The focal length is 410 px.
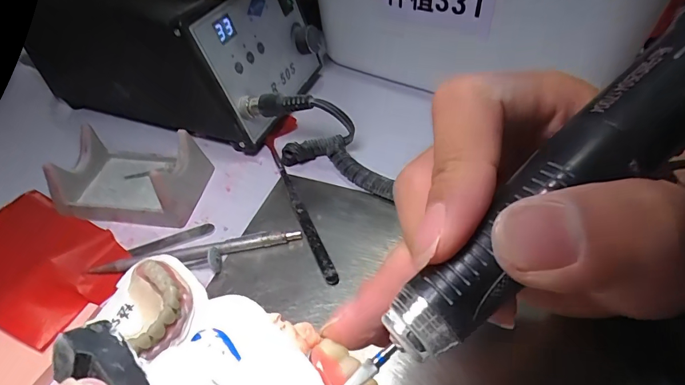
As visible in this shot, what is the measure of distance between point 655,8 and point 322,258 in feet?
0.933

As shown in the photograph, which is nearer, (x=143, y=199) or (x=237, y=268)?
(x=237, y=268)

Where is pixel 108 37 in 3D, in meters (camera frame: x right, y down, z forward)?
(-0.177, -0.118, 0.309)

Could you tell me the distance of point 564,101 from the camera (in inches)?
4.59

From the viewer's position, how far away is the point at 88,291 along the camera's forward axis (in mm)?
263

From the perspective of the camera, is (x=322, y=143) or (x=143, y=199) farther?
(x=322, y=143)

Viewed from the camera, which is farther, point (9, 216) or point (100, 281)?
point (9, 216)

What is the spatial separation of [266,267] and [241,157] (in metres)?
0.118

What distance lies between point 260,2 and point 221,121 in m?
0.109

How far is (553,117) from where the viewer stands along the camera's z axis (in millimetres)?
117

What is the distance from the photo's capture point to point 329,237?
0.923 ft

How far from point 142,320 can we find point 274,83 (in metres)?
0.219

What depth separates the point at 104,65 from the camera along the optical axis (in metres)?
0.335

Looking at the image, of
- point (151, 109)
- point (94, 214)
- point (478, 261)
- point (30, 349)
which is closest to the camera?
point (478, 261)

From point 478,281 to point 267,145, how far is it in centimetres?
28.3

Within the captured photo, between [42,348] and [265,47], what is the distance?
0.265 m

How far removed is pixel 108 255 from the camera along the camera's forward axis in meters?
0.280

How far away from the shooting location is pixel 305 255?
0.898ft

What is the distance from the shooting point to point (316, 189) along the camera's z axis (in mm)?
321

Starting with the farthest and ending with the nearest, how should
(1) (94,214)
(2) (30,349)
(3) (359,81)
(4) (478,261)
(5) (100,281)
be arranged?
1. (3) (359,81)
2. (1) (94,214)
3. (5) (100,281)
4. (2) (30,349)
5. (4) (478,261)

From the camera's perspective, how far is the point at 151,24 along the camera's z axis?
0.287m

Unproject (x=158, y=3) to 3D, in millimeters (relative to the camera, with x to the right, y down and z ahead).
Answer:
(-138, -141, 304)

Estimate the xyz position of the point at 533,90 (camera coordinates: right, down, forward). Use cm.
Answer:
(5.2, -2.8, 11.2)
